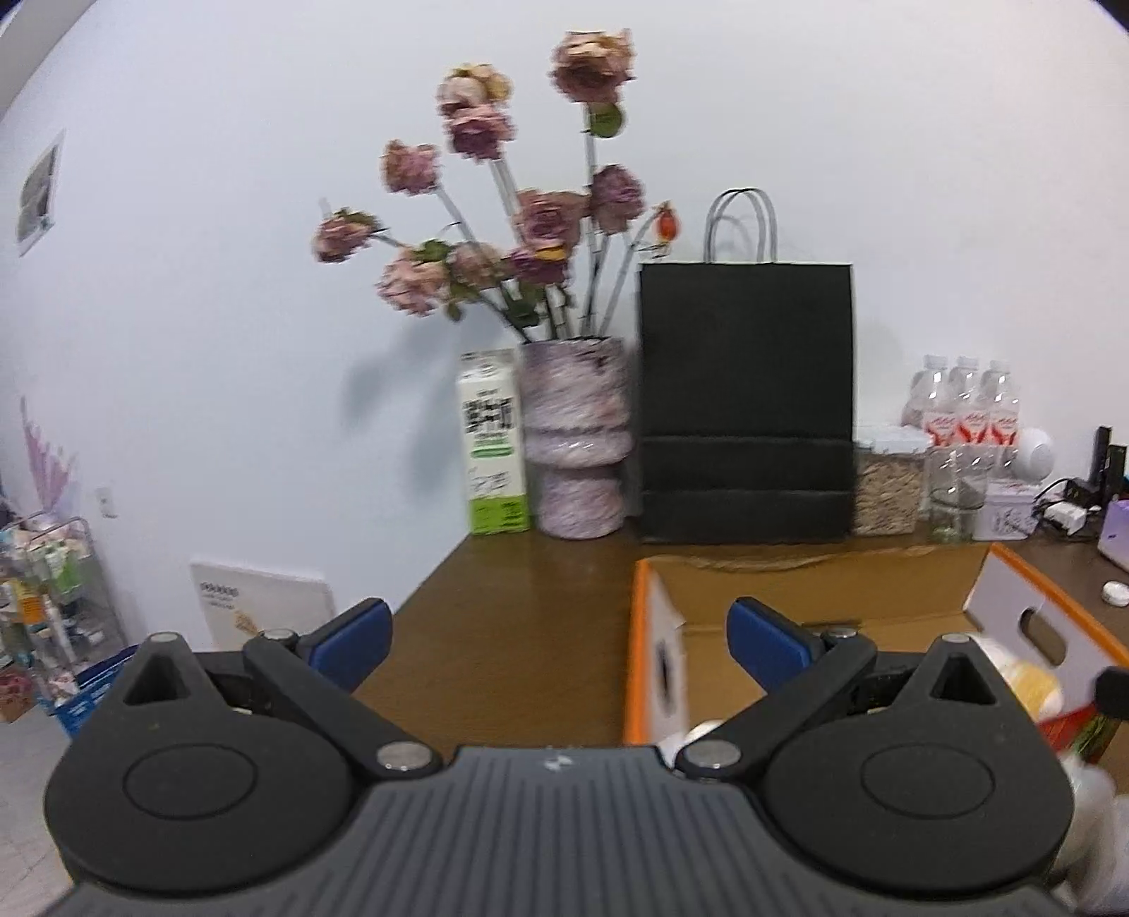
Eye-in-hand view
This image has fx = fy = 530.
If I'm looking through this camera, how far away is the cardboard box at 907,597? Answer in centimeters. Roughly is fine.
Approximately 38 centimeters.
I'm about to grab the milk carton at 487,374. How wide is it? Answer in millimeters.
Approximately 74 millimeters.
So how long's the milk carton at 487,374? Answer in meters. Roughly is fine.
Approximately 0.23 meters.
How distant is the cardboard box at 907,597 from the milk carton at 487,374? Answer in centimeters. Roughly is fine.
Approximately 53 centimeters.
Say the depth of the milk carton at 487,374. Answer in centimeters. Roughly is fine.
Approximately 65 centimeters.
